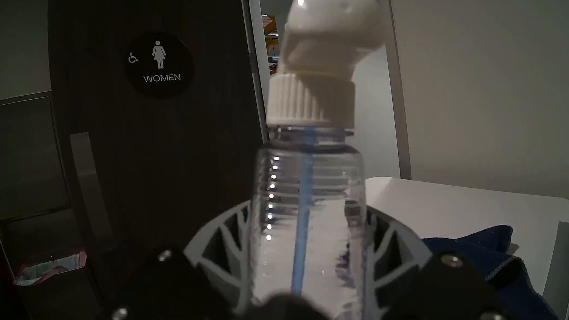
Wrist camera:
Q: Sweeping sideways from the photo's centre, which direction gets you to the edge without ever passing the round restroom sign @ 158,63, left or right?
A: Right
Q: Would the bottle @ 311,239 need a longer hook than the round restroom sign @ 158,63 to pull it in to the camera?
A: No
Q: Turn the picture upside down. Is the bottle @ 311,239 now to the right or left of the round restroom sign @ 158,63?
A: Left
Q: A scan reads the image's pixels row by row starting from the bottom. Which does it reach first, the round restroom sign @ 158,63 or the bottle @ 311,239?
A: The bottle
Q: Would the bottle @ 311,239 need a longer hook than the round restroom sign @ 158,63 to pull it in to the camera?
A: No
